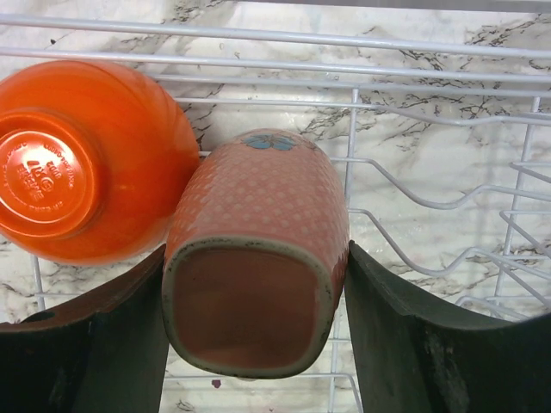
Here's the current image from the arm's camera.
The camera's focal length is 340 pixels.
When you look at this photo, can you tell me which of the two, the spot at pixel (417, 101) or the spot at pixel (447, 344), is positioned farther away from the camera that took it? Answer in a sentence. Between the spot at pixel (417, 101) and the spot at pixel (447, 344), the object deeper in the scene is the spot at pixel (417, 101).
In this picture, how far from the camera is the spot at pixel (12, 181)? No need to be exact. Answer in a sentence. The spot at pixel (12, 181) sits 0.14m from the camera.
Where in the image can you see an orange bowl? (82, 158)
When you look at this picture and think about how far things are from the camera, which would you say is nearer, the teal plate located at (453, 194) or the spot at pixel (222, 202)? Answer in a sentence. I don't see the teal plate anywhere in the frame.
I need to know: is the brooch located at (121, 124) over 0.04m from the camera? I don't see the brooch anywhere in the frame.
